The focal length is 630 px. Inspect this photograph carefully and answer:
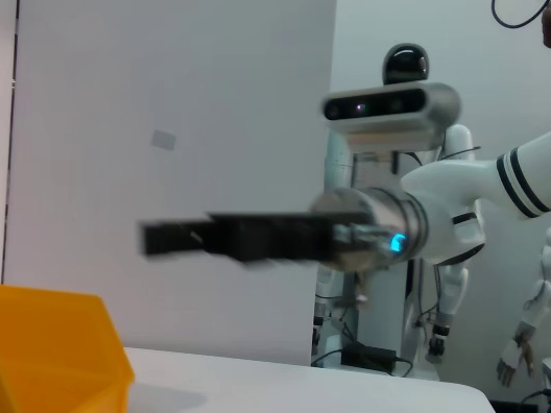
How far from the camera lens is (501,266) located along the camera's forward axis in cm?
261.1

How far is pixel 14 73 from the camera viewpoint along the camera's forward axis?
0.80 metres

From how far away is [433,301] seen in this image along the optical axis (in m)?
2.50

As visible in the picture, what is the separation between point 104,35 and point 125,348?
0.39 metres

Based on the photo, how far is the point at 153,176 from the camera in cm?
78.8

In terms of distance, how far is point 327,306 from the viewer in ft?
8.18

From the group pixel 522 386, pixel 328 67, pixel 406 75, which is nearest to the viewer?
pixel 328 67

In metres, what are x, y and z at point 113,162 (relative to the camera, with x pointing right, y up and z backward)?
(-0.203, 0.056, -0.793)

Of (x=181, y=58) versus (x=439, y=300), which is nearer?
(x=181, y=58)

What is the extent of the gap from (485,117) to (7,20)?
211.7cm

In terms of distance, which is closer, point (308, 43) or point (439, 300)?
point (308, 43)

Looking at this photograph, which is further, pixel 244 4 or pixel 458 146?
pixel 458 146

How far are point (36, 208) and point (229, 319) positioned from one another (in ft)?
0.93

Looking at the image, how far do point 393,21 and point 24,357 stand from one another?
2.29m

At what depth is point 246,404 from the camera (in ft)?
2.05

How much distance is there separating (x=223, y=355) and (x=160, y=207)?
0.654 ft

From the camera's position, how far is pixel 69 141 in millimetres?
798

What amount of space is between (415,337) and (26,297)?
83.56 inches

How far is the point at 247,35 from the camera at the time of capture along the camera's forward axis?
0.77 metres

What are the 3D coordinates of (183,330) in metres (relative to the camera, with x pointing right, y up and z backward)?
(-0.115, -0.154, -0.789)

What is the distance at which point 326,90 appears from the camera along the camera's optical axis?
765mm

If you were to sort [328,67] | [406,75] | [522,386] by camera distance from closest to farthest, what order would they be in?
1. [328,67]
2. [406,75]
3. [522,386]

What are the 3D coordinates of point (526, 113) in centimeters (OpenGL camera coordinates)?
(98.1, 36.7, -253.4)
